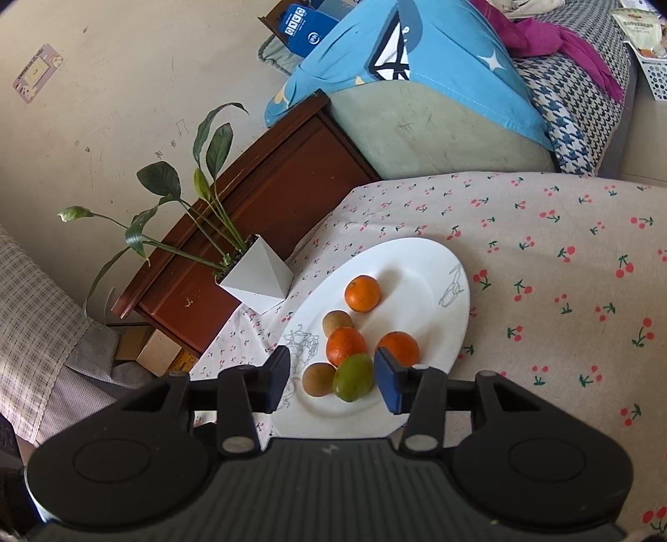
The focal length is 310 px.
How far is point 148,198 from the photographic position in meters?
0.74

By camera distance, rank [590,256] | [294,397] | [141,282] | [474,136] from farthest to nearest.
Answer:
[141,282], [474,136], [294,397], [590,256]

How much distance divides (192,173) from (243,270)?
0.54 metres

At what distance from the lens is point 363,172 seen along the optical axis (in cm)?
53.5

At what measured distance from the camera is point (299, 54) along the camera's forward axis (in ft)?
1.76

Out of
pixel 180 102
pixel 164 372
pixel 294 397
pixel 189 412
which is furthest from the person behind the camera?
pixel 180 102

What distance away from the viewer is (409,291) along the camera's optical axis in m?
0.25

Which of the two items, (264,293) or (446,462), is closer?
(446,462)

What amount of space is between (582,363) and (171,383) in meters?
0.19

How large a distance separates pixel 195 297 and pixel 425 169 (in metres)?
0.41

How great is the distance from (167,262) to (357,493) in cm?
46.2

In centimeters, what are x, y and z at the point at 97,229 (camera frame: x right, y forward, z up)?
(-66.8, 70.6, 14.5)

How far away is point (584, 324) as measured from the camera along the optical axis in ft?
0.43

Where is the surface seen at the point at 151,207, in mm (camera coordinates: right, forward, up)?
(-499, 754, 206)

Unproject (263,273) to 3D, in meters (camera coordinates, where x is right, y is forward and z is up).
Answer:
(-0.089, 0.413, 0.009)

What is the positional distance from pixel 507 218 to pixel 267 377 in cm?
22.5

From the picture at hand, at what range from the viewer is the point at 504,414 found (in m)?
0.06

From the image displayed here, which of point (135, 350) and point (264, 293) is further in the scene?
point (135, 350)

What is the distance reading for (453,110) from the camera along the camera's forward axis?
291mm

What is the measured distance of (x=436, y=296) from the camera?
0.22 m

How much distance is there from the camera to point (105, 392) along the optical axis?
48.9cm

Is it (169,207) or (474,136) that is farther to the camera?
(169,207)

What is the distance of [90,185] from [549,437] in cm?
99.8
